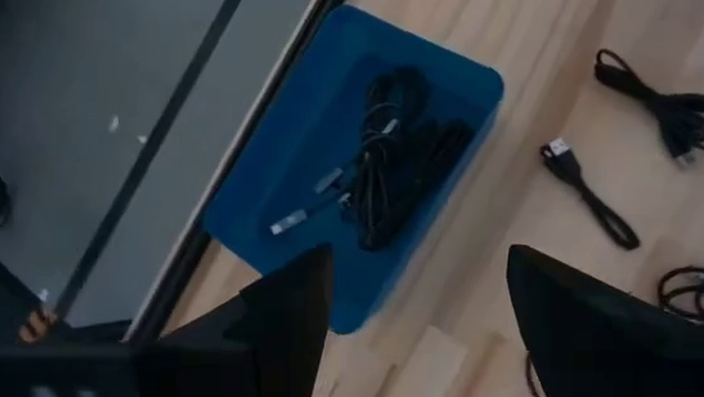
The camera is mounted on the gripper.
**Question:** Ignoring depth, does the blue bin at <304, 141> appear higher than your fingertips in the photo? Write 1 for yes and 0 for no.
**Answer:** 1

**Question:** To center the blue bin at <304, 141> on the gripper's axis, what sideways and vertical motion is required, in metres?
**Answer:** Left 0.104 metres, down 0.045 metres

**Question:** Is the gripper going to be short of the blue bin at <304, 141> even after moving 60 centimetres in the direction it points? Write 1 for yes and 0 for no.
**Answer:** 0

